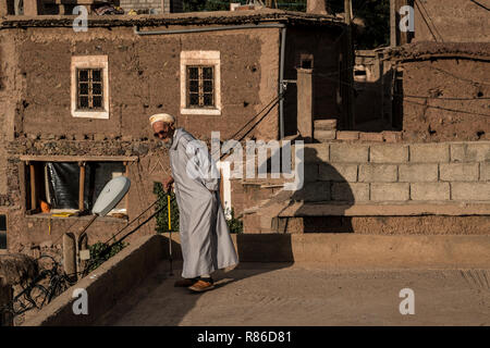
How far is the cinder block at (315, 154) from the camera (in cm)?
1135.9
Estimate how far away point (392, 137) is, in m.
16.50
